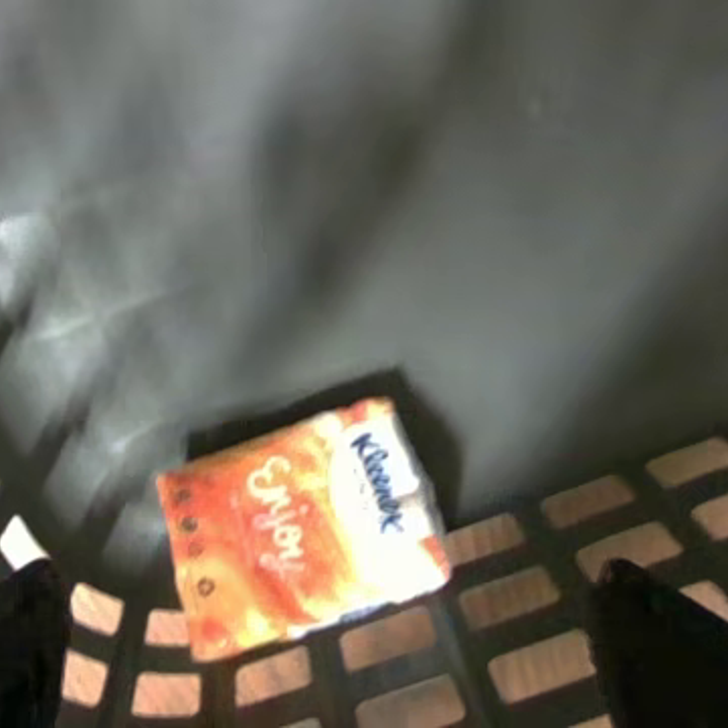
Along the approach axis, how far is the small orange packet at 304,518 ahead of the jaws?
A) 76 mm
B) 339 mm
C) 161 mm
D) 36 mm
A
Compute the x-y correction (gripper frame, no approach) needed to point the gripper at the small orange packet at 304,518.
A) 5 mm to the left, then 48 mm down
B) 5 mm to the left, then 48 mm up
A
